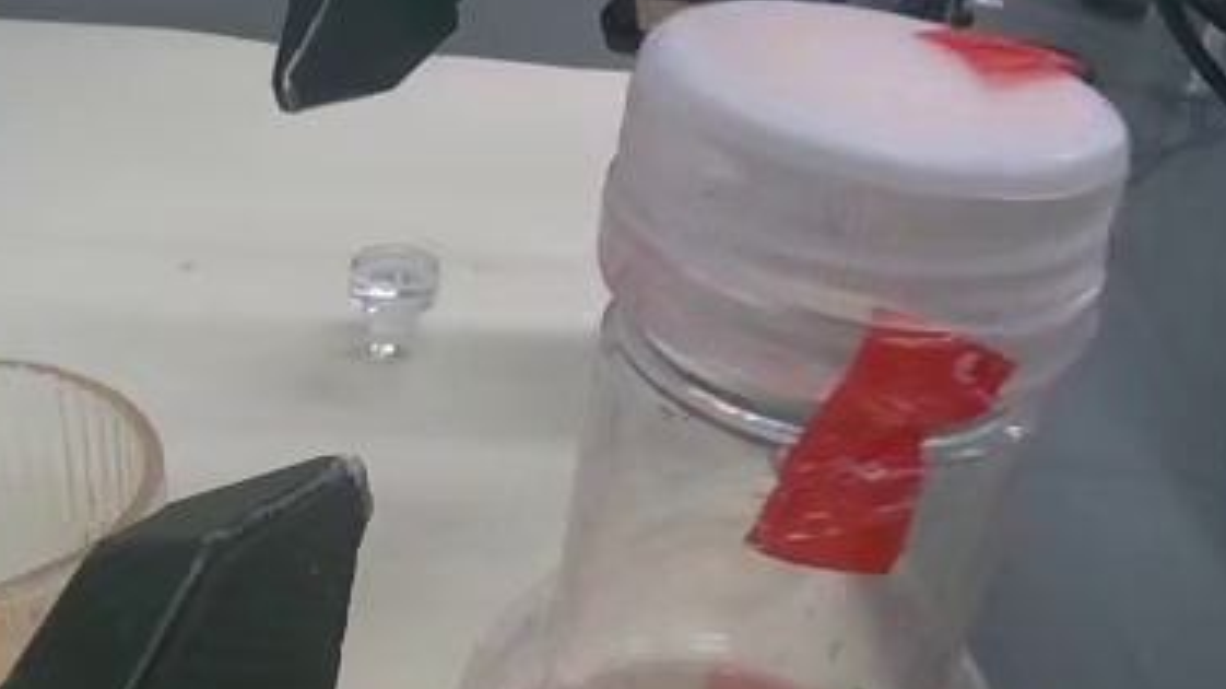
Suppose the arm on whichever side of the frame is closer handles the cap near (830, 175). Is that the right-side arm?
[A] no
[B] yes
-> [B]
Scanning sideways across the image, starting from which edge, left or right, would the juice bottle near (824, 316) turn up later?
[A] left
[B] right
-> [A]
